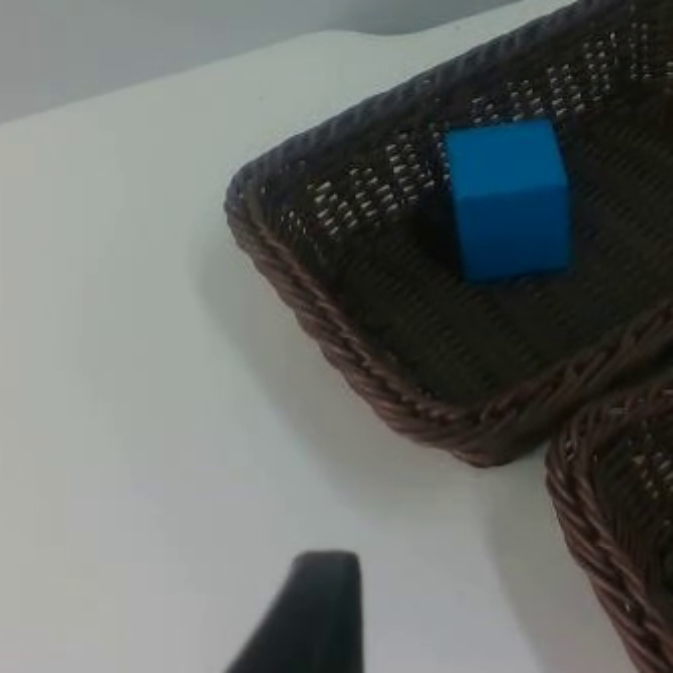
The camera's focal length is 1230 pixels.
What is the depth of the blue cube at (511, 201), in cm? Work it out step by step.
Actual size ≈ 6.9 cm
Opposite edges: (501, 124), (521, 275)
Size in pixels = √((521 − 501)² + (275 − 124)²) = 152 px
Depth = focal length × actual size / size in pixels = 1230 × 6.9 / 152 = 55.8 cm
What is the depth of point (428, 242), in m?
0.585
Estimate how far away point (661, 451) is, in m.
0.467
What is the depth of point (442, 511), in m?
0.506
